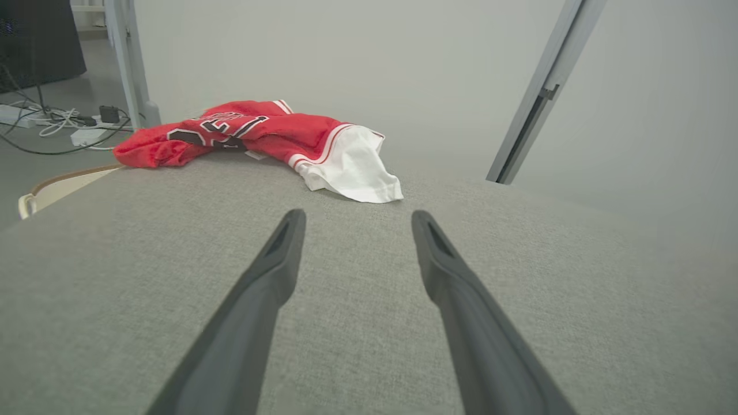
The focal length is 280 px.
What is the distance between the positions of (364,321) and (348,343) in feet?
0.063

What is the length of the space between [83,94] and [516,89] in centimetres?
191.6

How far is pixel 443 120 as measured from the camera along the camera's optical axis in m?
0.699

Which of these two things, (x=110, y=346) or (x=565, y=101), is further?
(x=565, y=101)

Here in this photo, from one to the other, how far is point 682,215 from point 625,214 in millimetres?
144

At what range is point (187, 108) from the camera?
2.651 feet

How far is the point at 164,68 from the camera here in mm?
758

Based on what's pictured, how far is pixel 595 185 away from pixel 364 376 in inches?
31.96

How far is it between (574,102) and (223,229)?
0.750 m

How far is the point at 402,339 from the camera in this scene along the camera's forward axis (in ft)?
0.631

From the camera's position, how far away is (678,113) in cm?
59.1

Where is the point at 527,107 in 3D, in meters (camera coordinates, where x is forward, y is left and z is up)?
(0.654, -0.373, 0.217)

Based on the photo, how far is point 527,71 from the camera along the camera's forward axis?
61.3cm

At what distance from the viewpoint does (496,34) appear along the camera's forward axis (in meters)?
0.590

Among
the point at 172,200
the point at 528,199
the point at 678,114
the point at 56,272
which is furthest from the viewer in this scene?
the point at 678,114

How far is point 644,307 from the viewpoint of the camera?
0.250m

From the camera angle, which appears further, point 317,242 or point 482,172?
point 482,172

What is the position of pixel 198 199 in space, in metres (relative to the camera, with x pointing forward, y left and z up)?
(0.281, 0.170, 0.000)

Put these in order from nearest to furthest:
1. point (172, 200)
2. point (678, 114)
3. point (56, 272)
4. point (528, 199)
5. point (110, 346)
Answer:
point (110, 346)
point (56, 272)
point (172, 200)
point (528, 199)
point (678, 114)

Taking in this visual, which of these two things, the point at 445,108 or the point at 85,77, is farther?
the point at 85,77

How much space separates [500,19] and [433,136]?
0.281 metres

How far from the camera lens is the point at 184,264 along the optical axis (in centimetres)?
21.3

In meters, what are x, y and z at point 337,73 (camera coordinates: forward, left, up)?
(0.687, 0.075, 0.309)
